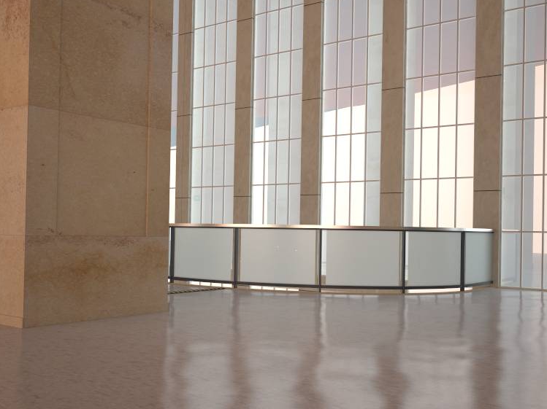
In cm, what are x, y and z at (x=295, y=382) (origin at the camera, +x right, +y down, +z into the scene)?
(23, 188, 675)

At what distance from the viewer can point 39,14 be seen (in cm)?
1056

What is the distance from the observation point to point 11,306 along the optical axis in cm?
1044

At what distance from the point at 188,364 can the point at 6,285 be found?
14.6ft

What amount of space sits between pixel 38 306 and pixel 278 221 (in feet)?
48.2

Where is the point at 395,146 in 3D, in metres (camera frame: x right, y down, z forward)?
(4.07, -1.95, 21.48)

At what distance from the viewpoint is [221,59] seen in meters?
26.7

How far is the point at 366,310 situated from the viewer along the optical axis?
1301 cm

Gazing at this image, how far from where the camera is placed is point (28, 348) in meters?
8.53

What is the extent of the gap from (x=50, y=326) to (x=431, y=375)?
6312 mm

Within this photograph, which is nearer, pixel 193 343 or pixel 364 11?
pixel 193 343

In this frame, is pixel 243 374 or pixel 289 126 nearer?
pixel 243 374

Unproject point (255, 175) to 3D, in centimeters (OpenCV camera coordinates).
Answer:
(-68, -114, 2532)

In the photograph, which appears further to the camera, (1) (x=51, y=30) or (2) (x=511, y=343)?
(1) (x=51, y=30)

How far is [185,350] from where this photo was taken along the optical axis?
850cm

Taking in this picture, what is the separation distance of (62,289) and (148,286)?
6.08 feet

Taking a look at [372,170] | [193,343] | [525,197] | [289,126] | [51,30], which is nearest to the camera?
[193,343]

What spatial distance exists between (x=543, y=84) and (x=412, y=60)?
4402 mm

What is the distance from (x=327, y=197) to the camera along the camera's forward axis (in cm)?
2323

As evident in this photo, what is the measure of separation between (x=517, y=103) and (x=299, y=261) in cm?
834

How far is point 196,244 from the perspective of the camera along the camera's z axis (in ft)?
60.2

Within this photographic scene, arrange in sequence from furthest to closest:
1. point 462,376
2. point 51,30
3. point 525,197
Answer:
point 525,197
point 51,30
point 462,376

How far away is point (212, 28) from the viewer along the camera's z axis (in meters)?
27.1
